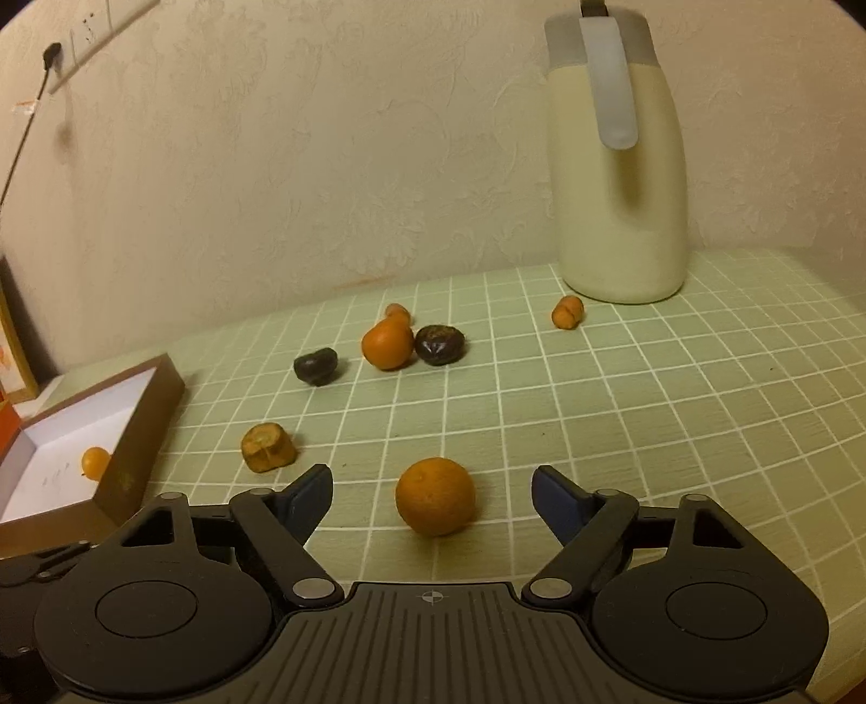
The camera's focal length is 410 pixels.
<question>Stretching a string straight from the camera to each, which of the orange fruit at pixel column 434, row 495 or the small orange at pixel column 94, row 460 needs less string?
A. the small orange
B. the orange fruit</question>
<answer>B.</answer>
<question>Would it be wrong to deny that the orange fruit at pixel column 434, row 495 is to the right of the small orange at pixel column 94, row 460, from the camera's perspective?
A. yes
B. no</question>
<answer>A.</answer>
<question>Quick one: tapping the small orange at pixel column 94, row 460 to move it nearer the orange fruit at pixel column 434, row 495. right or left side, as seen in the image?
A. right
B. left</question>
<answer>B.</answer>
